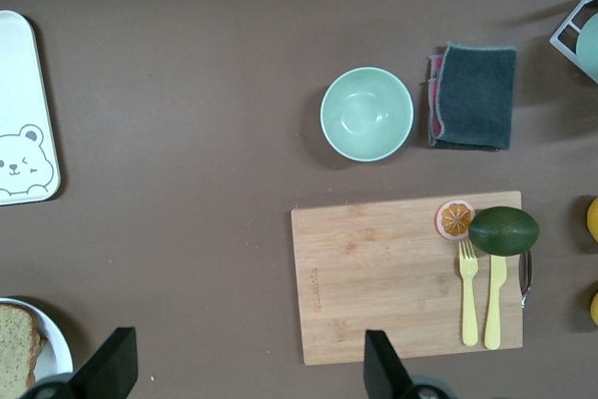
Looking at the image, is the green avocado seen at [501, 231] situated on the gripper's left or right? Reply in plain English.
Right, as far as I can tell.
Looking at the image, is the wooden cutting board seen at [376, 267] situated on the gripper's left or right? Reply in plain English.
Right, as far as I can tell.
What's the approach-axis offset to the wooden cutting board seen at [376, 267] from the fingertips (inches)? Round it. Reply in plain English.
Something like 15 inches.
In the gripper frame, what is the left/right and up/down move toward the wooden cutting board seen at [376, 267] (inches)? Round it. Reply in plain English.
It's 6 inches to the right and 3 inches down.
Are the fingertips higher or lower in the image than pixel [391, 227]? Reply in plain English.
In the image, the fingertips appear lower than pixel [391, 227].
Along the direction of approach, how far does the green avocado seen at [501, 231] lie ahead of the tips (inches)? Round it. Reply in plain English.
Roughly 13 inches.
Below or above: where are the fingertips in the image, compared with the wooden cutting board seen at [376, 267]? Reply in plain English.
The fingertips appear below the wooden cutting board seen at [376, 267] in the image.
